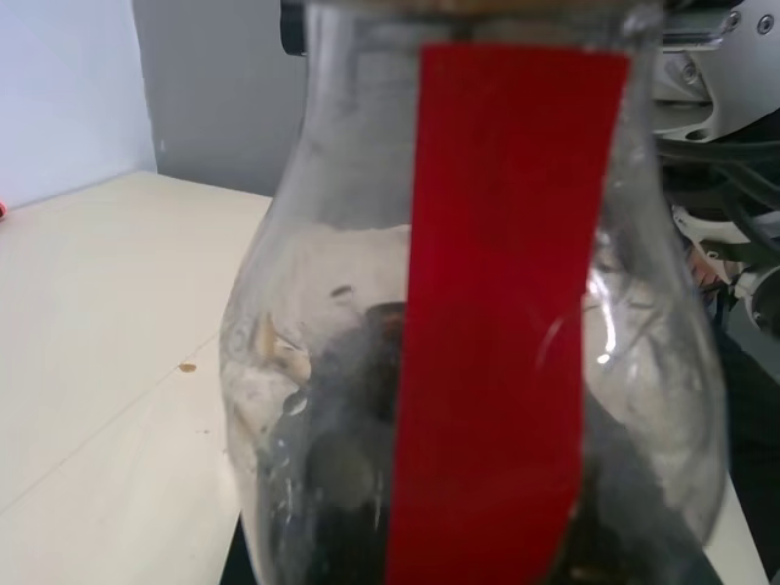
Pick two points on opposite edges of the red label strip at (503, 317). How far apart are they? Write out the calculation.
Actual size: about 3.1 cm
Edge pixels: (407, 311), (581, 323)
Size in the image = sqrt((581 - 407)^2 + (323 - 311)^2) = 174 px
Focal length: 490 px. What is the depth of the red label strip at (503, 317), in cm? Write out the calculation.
Depth = focal length * actual size / size in the image = 490 * 3.1 / 174 = 8.7 cm
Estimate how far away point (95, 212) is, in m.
0.630
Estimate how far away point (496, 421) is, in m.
0.072
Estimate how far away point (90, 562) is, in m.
0.231
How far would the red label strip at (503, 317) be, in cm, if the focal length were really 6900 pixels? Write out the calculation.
Depth = focal length * actual size / size in the image = 6900 * 3.1 / 174 = 122.9 cm
